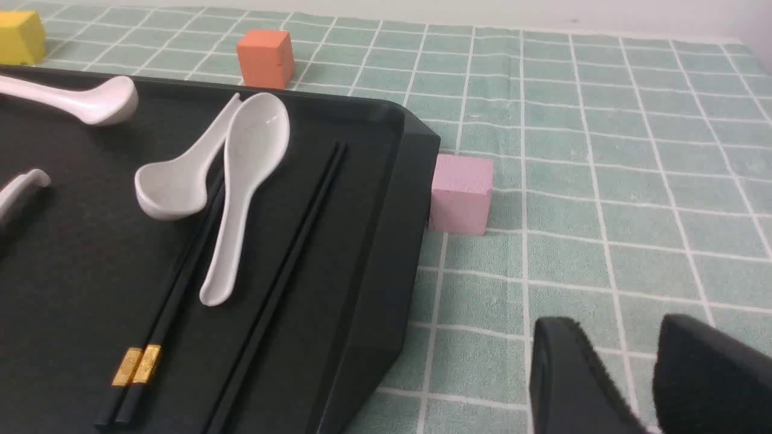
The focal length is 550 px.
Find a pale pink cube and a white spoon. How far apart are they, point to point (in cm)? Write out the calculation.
Pale pink cube: at (461, 193), depth: about 30.7 cm
White spoon: at (240, 180), depth: about 33.2 cm
Gap in the image plane: about 13.1 cm
Depth gap = 33.2 - 30.7 = 2.5 cm
Total distance = sqrt(gap in the image plane^2 + depth gap^2) = sqrt(13.1^2 + 2.5^2) = 13.3 cm
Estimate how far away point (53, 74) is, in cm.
43.5
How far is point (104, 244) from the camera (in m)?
0.309
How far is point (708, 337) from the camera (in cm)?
10.4
